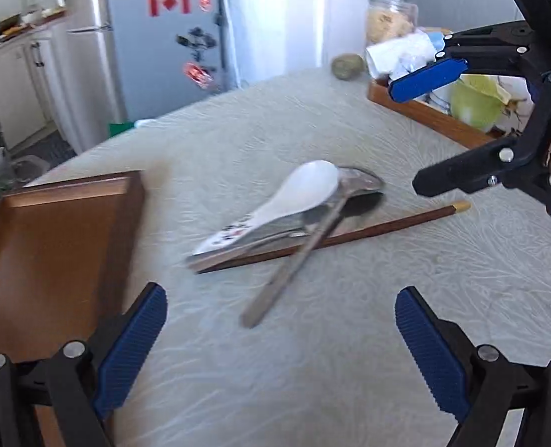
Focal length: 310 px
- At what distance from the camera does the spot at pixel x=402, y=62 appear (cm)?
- 37.9 cm
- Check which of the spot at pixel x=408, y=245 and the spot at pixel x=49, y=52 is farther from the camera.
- the spot at pixel x=49, y=52
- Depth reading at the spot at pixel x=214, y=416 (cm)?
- 13.9 cm
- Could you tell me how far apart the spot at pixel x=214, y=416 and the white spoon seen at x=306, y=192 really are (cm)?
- 17.7 cm
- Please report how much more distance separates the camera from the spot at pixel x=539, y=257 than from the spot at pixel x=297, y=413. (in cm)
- 6.2 cm
